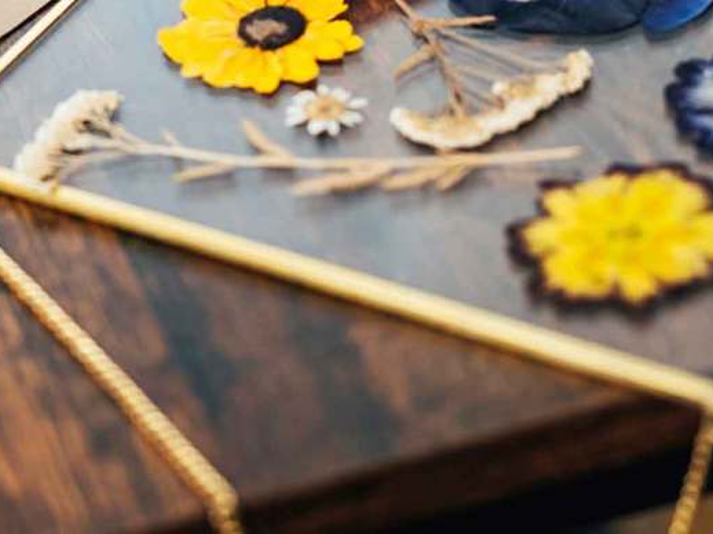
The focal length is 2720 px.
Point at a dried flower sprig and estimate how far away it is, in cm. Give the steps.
Position in the image: (113, 141)
Edges: (29, 141), (574, 156)
Span in pixels = √((574 - 29)² + (156 - 141)²) = 545 px
Real span ≈ 8.6 cm
Distance from the camera = focal length · real span / span in pixels = 2720 · 8.6 / 545 = 42.9 cm
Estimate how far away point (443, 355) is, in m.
0.400
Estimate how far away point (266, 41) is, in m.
0.451
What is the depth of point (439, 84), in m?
0.438
